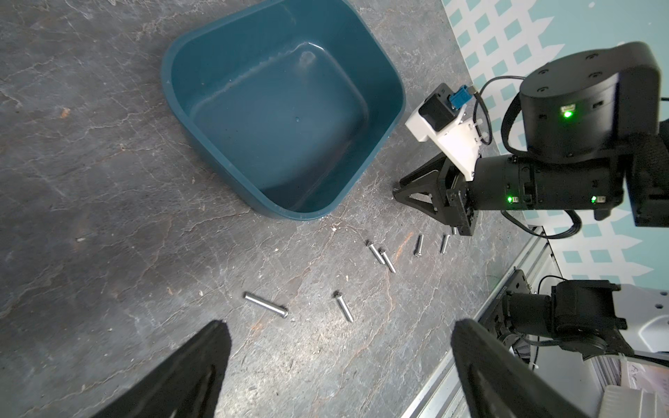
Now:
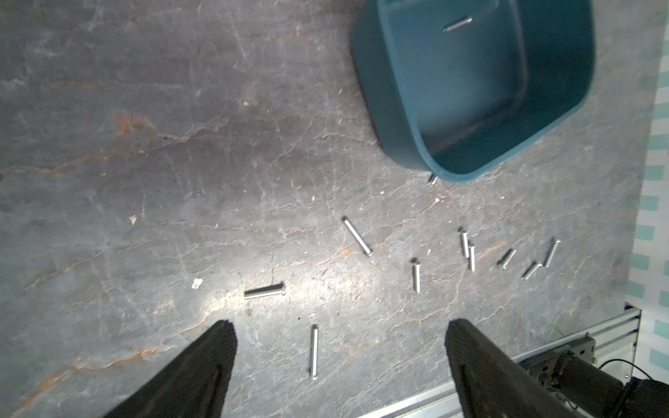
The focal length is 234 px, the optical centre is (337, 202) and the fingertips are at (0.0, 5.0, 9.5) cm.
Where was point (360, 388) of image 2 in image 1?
out of view
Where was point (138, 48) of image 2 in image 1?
out of view
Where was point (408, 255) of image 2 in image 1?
[328, 292]
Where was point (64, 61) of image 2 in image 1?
out of view
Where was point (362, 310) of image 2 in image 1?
[303, 374]
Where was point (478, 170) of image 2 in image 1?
[338, 197]
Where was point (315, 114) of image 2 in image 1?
[172, 213]
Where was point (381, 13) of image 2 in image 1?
[179, 116]
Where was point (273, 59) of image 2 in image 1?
[101, 183]
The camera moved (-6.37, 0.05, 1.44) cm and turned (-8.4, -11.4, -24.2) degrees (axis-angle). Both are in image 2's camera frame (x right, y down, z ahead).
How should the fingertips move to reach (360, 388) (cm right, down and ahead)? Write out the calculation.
In image 1: out of view, so can't triangulate
Depth by eye ≈ 23.6 cm
Right of the camera ≈ 2.4 cm
Down from the camera ≈ 17.7 cm
Offset = (right, down, depth) − fingertips = (2.4, 17.7, 23.6) − (0.0, 5.0, 9.5) = (2.4, 12.7, 14.1) cm
Between the fingers? no
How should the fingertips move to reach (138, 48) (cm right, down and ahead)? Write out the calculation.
In image 1: out of view, so can't triangulate
Depth by eye ≈ 14.7 cm
Right of the camera ≈ -12.6 cm
Down from the camera ≈ -9.1 cm
Offset = (right, down, depth) − fingertips = (-12.6, -9.1, 14.7) − (0.0, 5.0, 9.5) = (-12.6, -14.1, 5.2) cm
Between the fingers? no
